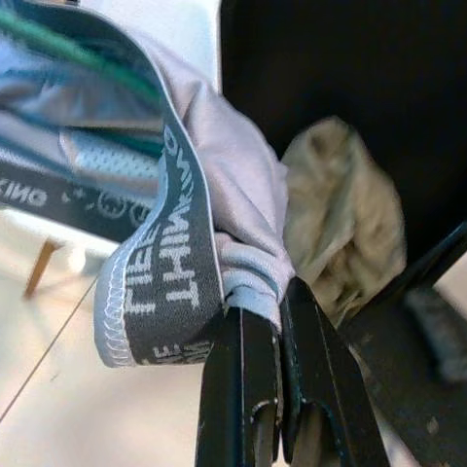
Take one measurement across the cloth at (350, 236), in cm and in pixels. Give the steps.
Actual size ≈ 38.5 cm
Opposite edges: (288, 148), (384, 285)
Size in the image = √((384 − 288)² + (285 − 148)²) = 167 px
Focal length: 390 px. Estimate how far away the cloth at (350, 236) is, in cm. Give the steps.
Depth = focal length × actual size ÷ size in the image = 390 × 38.5 ÷ 167 = 89.9 cm
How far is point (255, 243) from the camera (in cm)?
10.5
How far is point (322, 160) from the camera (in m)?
0.936
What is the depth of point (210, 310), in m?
0.092
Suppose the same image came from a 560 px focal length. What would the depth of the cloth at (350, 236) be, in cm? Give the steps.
Depth = focal length × actual size ÷ size in the image = 560 × 38.5 ÷ 167 = 129.1 cm
